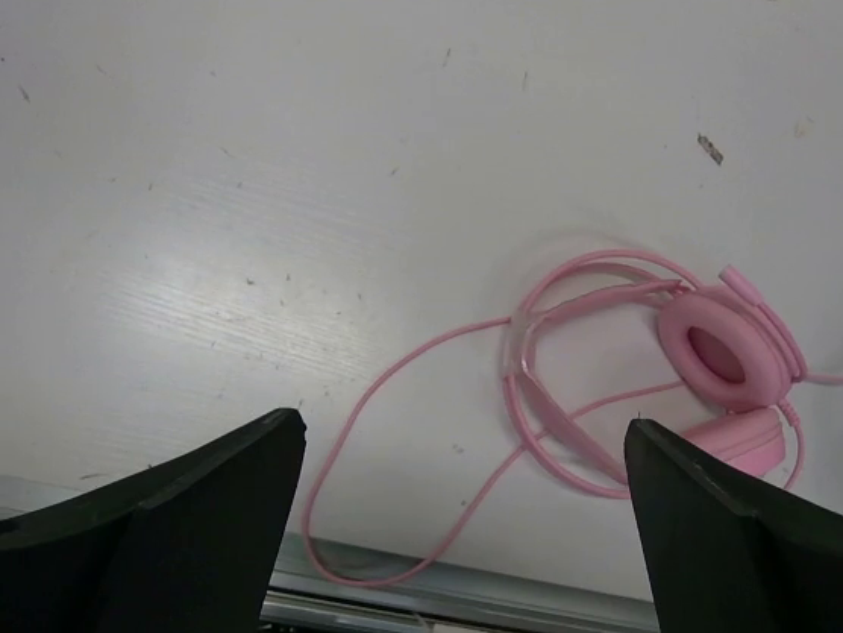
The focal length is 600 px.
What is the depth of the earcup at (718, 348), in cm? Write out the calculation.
Physical size ~ 10.0 cm
Edge pixels: (678, 296), (763, 406)
Size in the image = sqrt((763 - 678)**2 + (406 - 296)**2) = 139 px
Distance from the camera = focal length * physical size / size in the image = 600 * 10.0 / 139 = 43.2 cm
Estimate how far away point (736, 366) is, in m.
0.439
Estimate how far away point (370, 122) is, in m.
0.442
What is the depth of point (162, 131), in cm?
40.4
